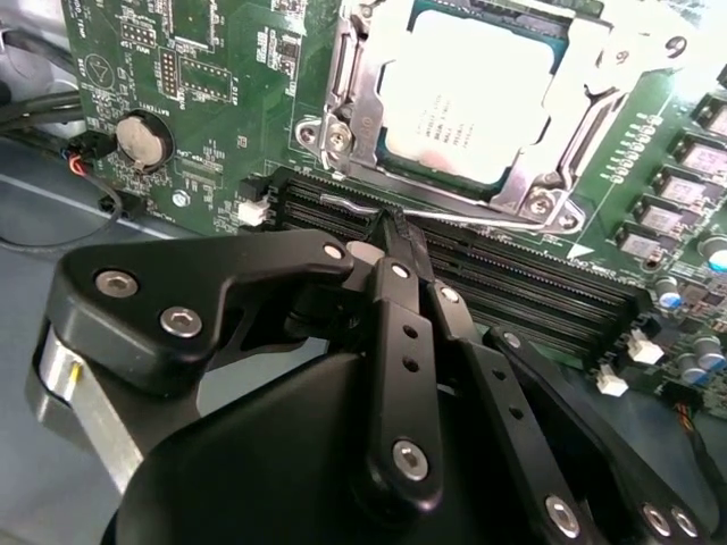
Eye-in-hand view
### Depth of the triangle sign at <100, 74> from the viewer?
In camera coordinates, the triangle sign at <100, 74> has a depth of 17.0 centimetres.

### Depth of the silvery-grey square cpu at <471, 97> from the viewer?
In camera coordinates, the silvery-grey square cpu at <471, 97> has a depth of 13.1 centimetres.

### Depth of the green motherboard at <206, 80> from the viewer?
In camera coordinates, the green motherboard at <206, 80> has a depth of 15.9 centimetres.

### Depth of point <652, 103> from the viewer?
In camera coordinates, point <652, 103> has a depth of 12.5 centimetres.

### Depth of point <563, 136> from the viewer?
In camera coordinates, point <563, 136> has a depth of 13.2 centimetres.

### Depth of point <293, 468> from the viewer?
In camera coordinates, point <293, 468> has a depth of 6.4 centimetres.

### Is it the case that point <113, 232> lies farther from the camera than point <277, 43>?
Yes.

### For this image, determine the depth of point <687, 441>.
Point <687, 441> appears at a camera distance of 17.3 centimetres.

